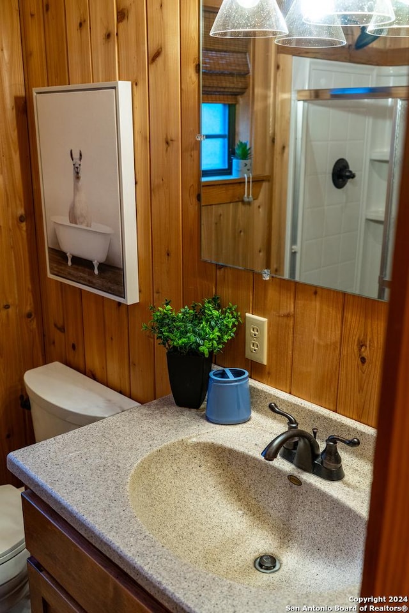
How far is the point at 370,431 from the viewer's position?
1.17 metres

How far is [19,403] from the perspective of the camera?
2102 mm

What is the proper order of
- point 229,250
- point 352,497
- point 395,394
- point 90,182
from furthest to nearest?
point 90,182 > point 229,250 > point 352,497 > point 395,394

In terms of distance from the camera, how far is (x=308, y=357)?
127 centimetres

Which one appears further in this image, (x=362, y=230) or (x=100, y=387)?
(x=100, y=387)

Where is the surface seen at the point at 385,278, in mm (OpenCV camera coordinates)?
(328, -52, 1081)

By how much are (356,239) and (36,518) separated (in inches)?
33.1

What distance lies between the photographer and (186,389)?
1.39 metres

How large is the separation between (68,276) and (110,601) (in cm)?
104

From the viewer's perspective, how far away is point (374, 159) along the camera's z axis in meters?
1.05

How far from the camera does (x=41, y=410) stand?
1.79m

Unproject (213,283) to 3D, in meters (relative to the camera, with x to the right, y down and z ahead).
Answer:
(0.02, -0.06, 1.45)

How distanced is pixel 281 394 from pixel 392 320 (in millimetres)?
928

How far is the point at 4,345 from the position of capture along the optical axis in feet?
6.67

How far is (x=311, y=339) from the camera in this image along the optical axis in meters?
1.25

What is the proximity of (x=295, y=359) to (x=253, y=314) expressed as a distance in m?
0.15

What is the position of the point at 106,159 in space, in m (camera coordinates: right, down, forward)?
(-0.26, -0.39, 1.57)

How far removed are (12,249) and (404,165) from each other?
5.82 feet

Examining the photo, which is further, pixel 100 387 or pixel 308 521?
pixel 100 387

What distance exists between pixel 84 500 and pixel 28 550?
31 centimetres

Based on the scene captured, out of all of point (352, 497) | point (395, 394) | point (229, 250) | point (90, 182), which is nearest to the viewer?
point (395, 394)

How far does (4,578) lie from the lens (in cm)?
161

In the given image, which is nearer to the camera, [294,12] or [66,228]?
[294,12]
